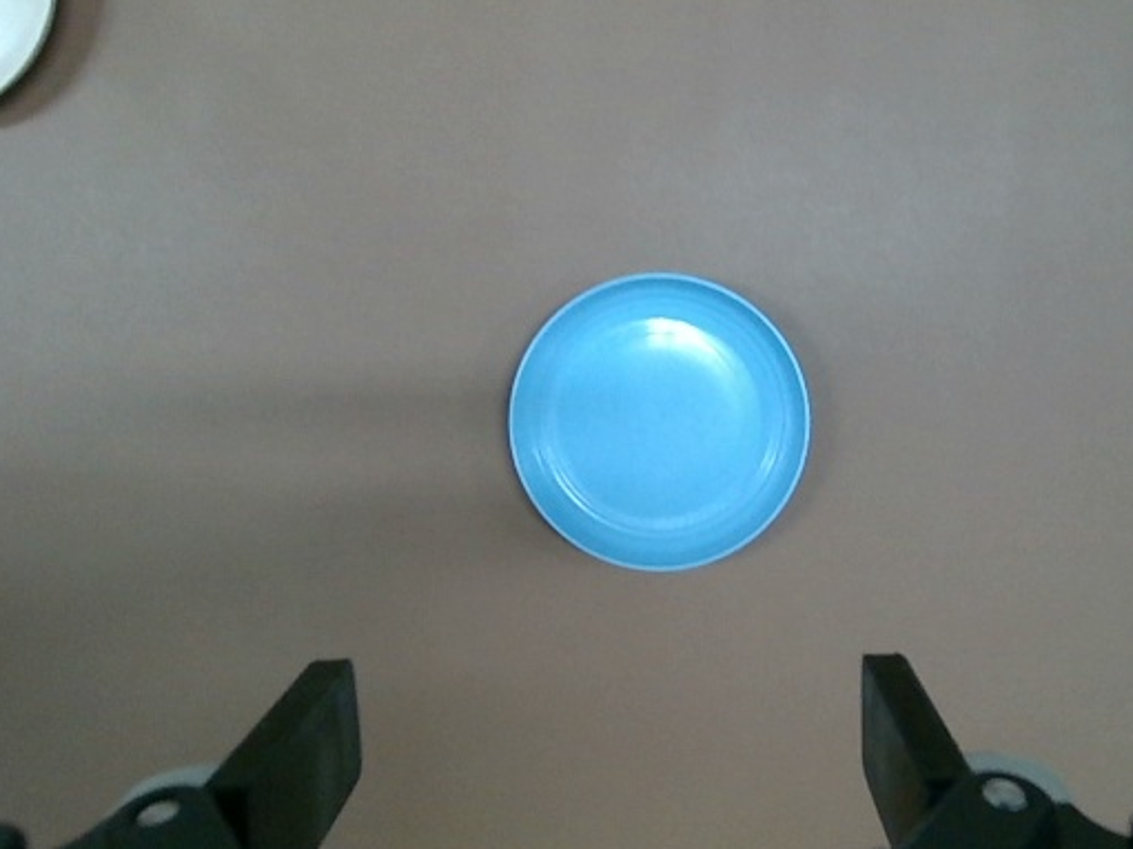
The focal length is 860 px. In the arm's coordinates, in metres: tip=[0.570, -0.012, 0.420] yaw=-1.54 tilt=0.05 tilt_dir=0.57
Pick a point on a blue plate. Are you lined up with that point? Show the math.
Blue plate: at (659, 420)
Going straight down, the gripper lands at: (663, 401)
Gap right in the picture ≈ -0.002 m
Gap up in the picture ≈ -0.012 m
Picture right, in the arm's axes = (cos(yaw), sin(yaw)) = (cos(-1.54), sin(-1.54)) = (0.031, -1.000)
Picture up, in the arm's axes = (-sin(yaw), cos(yaw)) = (1.000, 0.031)
Move = gap right × picture right + gap up × picture up = -0.002 × (0.031, -1.000) + (-0.012) × (1.000, 0.031) = (-0.012, 0.002) m
New position = tip + move = (0.570, -0.012) + (-0.012, 0.002) = (0.558, -0.010) m
Distance to move = √((-0.012)² + 0.002²) = 0.012 m
Lined up (within 0.02 m)? 0.012 < 0.02, so yes
